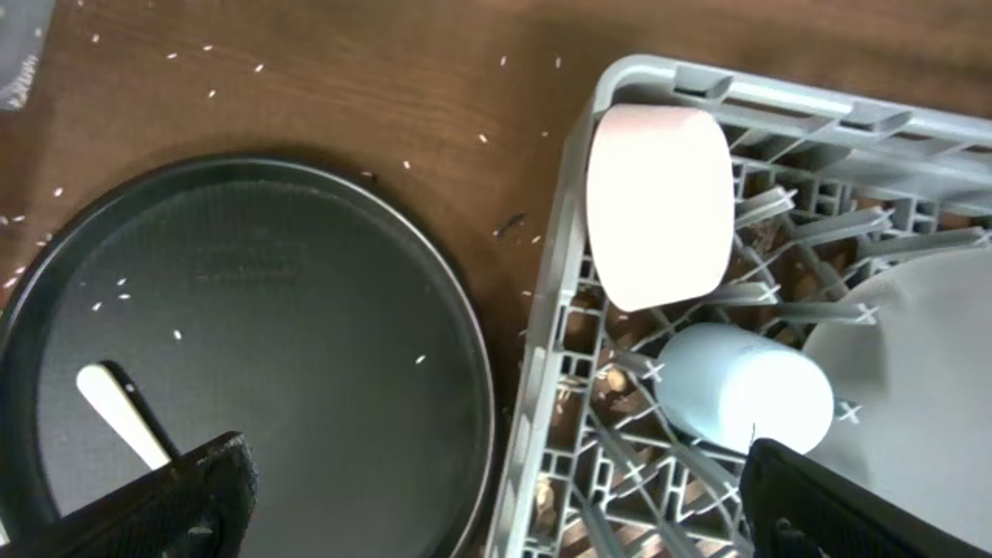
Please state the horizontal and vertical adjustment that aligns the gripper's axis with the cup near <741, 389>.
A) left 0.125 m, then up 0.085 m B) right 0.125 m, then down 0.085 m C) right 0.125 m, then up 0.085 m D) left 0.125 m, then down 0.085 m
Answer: B) right 0.125 m, then down 0.085 m
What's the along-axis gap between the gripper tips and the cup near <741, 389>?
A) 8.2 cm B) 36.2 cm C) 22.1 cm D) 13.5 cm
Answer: D) 13.5 cm
